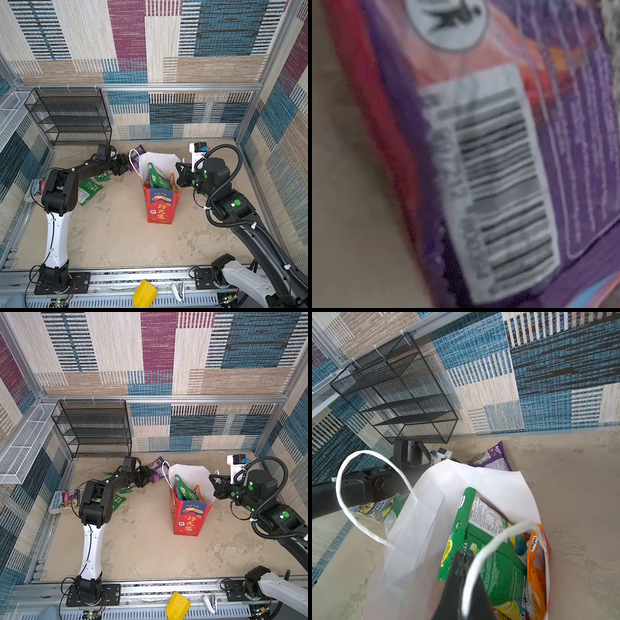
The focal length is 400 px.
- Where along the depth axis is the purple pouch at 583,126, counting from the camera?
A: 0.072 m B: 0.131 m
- A
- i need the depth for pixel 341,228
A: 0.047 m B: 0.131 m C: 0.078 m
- C
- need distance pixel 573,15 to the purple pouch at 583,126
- 0.018 m
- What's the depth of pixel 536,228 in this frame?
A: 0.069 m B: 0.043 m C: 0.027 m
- A
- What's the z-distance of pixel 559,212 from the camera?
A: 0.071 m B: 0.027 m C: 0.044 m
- A
